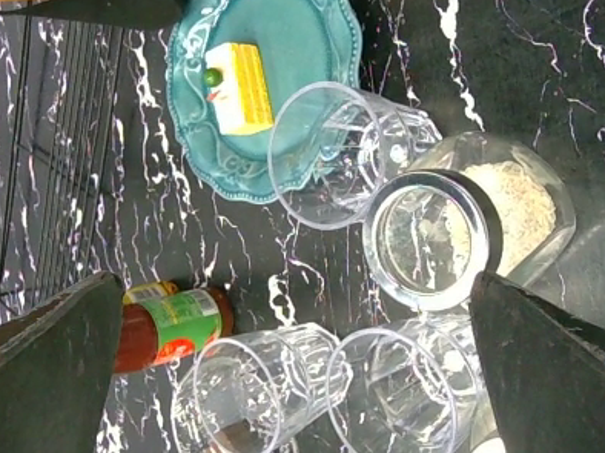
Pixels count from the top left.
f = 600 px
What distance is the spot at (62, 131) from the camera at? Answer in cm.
approx. 68.9 cm
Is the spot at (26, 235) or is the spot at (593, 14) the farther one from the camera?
the spot at (26, 235)
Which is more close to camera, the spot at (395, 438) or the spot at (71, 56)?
the spot at (395, 438)
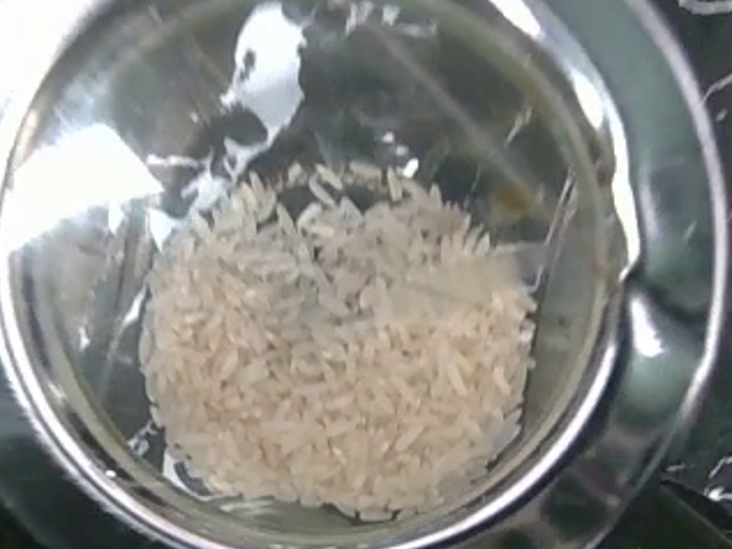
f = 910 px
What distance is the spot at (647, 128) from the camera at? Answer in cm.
approx. 10.8 cm
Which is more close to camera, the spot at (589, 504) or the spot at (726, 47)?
the spot at (589, 504)
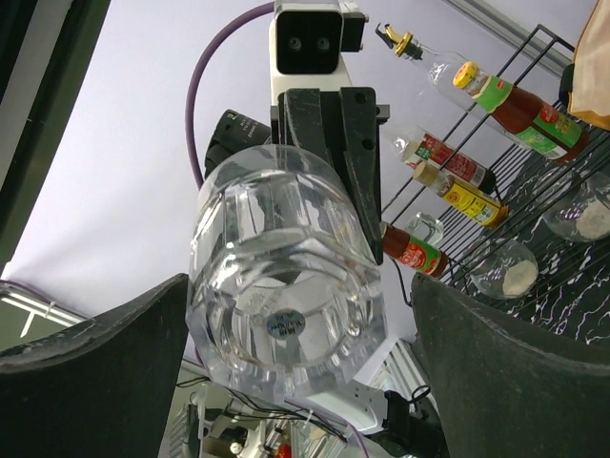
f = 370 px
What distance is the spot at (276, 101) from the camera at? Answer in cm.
approx. 24.6 cm
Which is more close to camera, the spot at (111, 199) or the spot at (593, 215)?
the spot at (593, 215)
